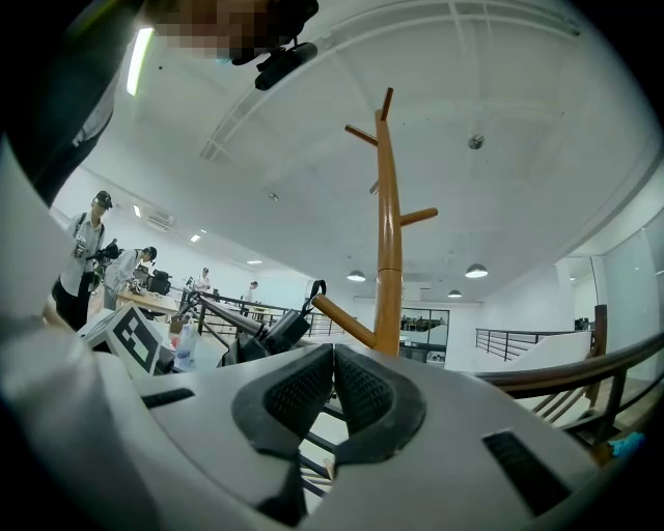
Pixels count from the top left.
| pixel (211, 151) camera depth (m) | 2.06 |
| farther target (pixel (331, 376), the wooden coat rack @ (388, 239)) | wooden coat rack @ (388, 239) |
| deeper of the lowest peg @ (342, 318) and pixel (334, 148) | pixel (334, 148) |
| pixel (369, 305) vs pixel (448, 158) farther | pixel (369, 305) |
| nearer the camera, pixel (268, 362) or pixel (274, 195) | pixel (268, 362) |
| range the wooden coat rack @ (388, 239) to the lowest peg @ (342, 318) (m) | 0.12 |
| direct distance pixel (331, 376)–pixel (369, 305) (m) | 7.20 |
